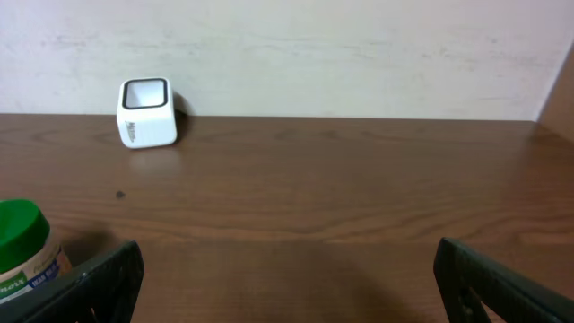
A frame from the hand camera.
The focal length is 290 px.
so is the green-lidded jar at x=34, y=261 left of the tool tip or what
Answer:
Yes.
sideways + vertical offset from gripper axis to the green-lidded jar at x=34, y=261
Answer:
18.3 centimetres to the left, 8.3 centimetres down.
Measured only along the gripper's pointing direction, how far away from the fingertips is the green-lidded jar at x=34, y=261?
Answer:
8.8 centimetres.
